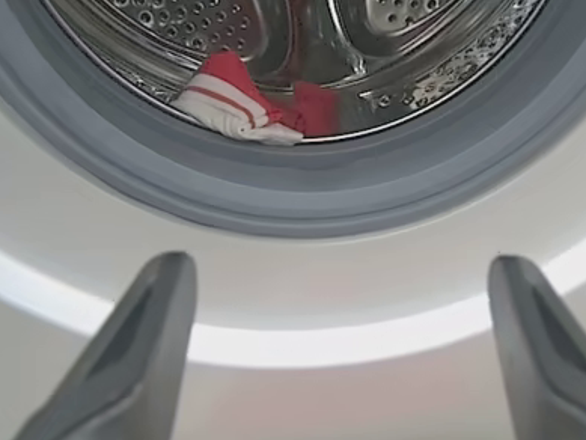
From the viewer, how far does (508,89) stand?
34.0 cm

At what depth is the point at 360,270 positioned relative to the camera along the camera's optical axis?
14.83 inches

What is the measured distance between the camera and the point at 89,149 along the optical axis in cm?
32.8

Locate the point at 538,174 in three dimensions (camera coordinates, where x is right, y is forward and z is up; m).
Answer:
(0.121, 0.349, 0.021)

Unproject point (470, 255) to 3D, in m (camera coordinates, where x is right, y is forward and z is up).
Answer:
(0.094, 0.376, -0.020)

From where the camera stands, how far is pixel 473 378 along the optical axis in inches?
15.79

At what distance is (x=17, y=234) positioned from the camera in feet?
1.15

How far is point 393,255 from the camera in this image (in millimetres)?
373

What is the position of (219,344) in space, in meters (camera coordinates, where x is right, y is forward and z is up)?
(-0.036, 0.387, -0.064)

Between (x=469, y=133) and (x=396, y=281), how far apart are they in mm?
87

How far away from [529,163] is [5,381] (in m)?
0.28

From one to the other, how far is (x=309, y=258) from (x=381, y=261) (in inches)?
1.47

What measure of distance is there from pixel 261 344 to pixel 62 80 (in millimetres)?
167

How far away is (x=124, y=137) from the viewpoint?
0.33m

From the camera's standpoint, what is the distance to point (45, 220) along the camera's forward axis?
349mm

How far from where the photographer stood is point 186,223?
14.05 inches

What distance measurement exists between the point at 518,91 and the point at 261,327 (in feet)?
0.59
